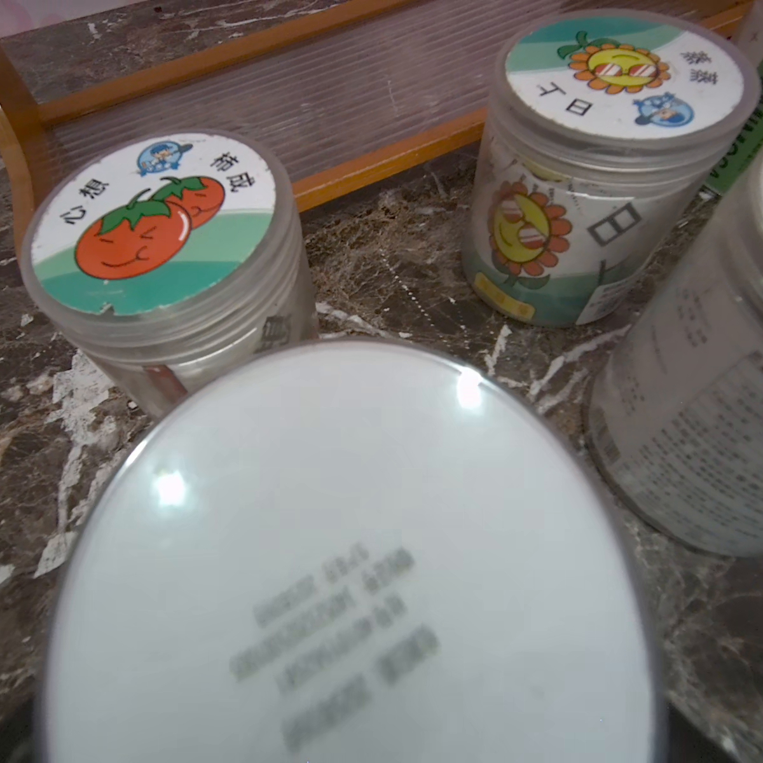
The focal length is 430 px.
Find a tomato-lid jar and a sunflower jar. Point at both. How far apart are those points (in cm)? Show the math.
Tomato-lid jar: pixel (164, 252), depth ≈ 12.0 cm
Sunflower jar: pixel (622, 93), depth ≈ 13.9 cm
Difference in the image plane ≈ 15.1 cm
Depth difference = 13.9 − 12.0 = 1.9 cm
Total distance = √(difference in the image plane² + depth difference²) = √(15.1² + 1.9²) = 15.2 cm
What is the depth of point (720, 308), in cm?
10.3
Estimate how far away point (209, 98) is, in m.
0.302
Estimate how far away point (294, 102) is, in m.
0.298
